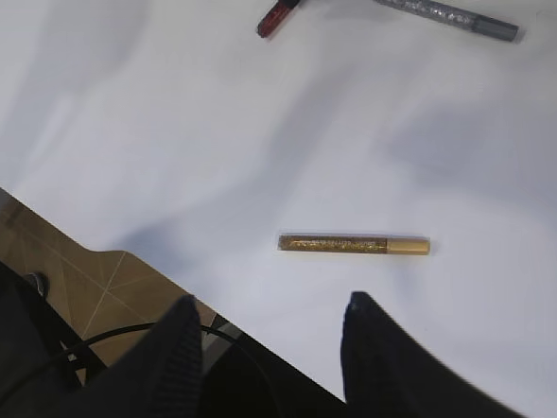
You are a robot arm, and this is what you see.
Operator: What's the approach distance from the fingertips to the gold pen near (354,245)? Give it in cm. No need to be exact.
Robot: 25 cm.
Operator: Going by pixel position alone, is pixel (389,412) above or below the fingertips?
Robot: Below.
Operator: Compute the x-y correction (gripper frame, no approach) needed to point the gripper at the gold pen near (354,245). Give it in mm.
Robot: Right 77 mm and down 119 mm.
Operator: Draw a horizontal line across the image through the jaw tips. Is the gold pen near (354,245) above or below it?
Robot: Above.
